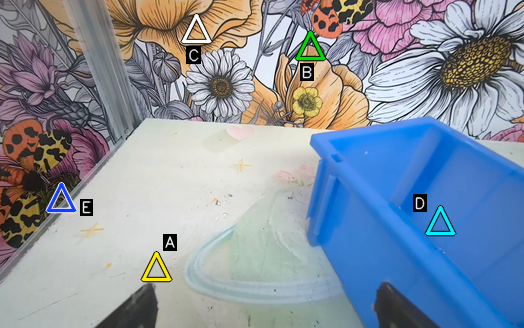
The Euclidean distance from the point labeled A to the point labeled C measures 344 mm.
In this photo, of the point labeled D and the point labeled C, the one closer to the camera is the point labeled D.
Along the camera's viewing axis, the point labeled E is 342 mm out.
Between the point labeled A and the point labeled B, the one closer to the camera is the point labeled A.
